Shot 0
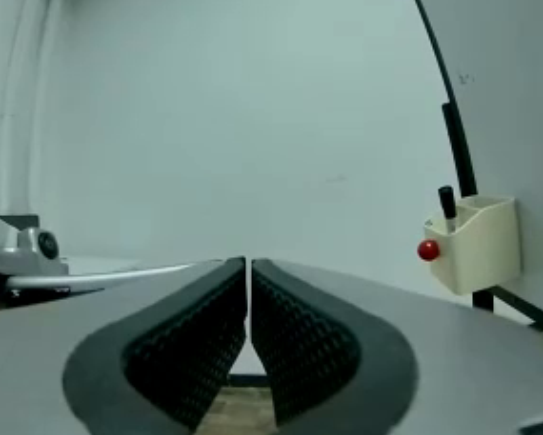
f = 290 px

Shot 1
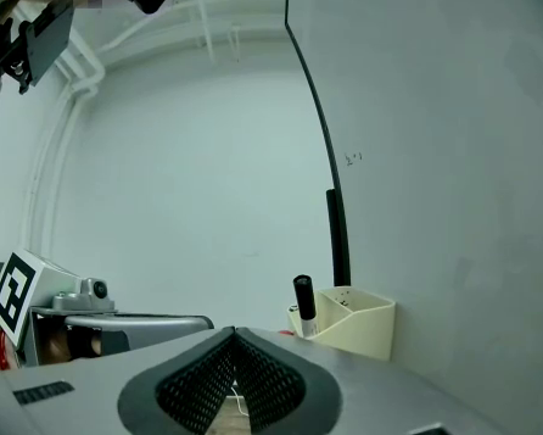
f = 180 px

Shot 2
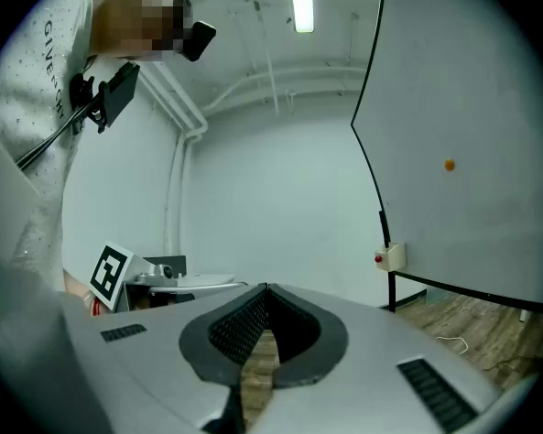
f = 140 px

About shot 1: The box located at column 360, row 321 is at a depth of 0.16 metres.
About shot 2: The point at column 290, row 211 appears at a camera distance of 1.75 metres.
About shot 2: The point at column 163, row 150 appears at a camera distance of 1.52 metres.
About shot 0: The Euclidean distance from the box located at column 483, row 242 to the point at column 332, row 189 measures 1.16 metres.
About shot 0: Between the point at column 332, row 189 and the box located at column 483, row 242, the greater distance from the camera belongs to the point at column 332, row 189.
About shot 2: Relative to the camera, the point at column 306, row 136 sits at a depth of 1.84 metres.
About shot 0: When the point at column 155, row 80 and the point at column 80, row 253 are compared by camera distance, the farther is the point at column 80, row 253.
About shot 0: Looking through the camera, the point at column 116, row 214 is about 1.72 metres away.
